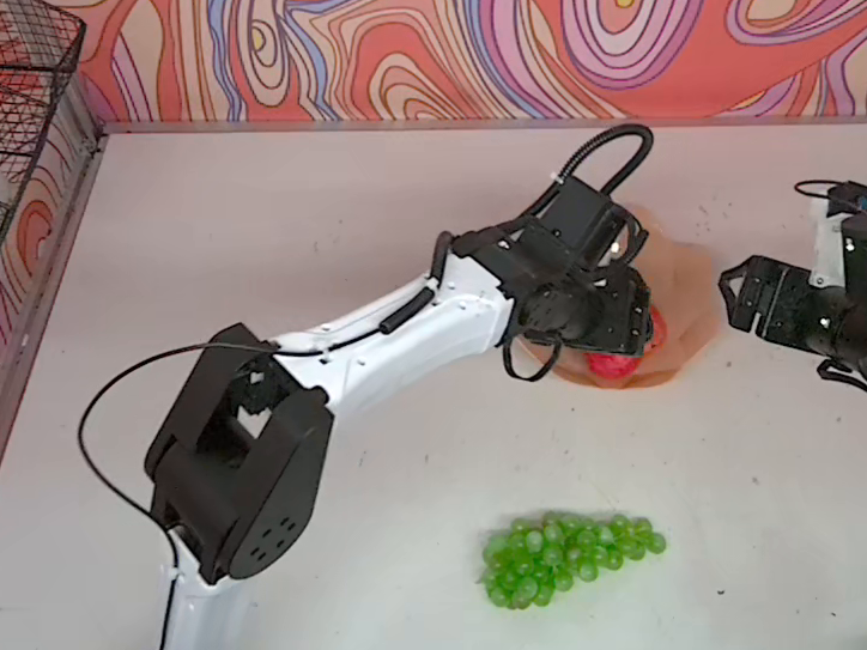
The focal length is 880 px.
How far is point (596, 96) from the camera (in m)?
1.261
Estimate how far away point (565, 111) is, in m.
1.277
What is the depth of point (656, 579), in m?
0.848
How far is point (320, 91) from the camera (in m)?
1.238
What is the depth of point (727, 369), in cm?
99.8
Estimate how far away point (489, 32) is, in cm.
117.5
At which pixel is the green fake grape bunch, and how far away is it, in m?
(535, 559), 0.809 m
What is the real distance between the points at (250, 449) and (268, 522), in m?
0.044
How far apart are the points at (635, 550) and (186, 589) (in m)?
0.455
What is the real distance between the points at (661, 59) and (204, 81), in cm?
63.4
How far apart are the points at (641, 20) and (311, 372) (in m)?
0.798
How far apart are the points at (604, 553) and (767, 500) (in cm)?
19.6
